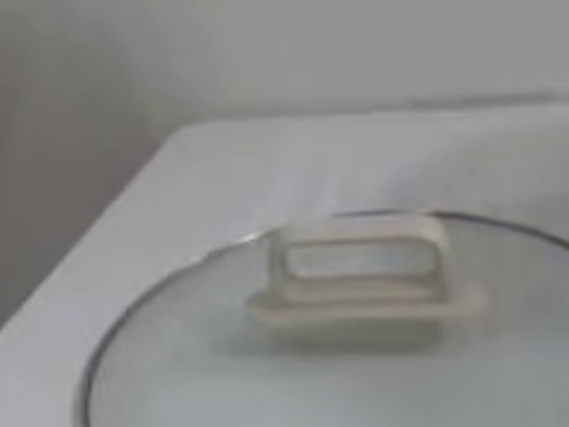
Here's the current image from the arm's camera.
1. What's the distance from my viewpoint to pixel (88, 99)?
32.0 inches
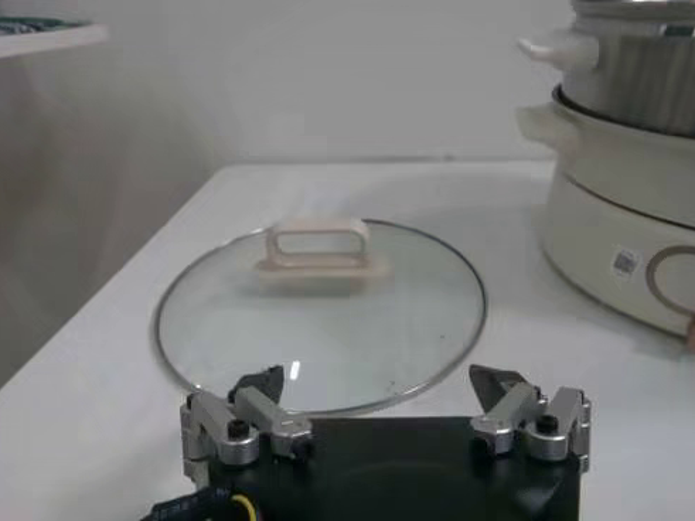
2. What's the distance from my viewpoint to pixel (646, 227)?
12.6 inches
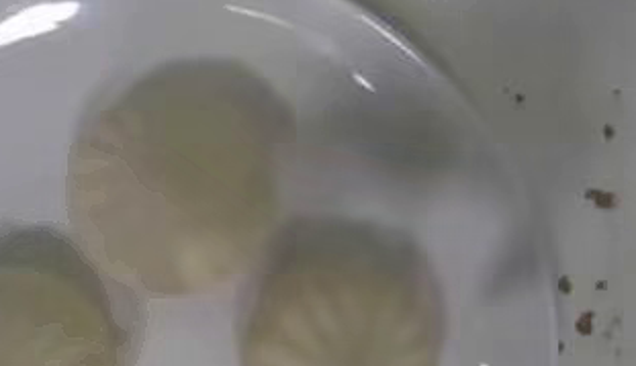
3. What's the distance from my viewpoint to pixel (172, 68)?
10.4 inches
